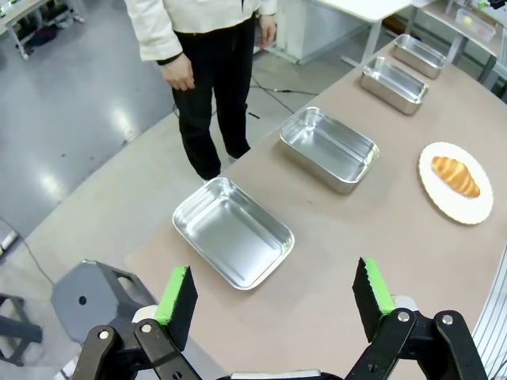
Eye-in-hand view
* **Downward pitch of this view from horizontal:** 59 deg
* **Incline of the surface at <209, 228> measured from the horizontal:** 2 deg
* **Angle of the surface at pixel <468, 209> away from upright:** 86 deg
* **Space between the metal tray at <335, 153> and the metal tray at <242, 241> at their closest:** 12.2cm
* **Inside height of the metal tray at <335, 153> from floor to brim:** 5.0cm
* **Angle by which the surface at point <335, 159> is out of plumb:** 88 deg
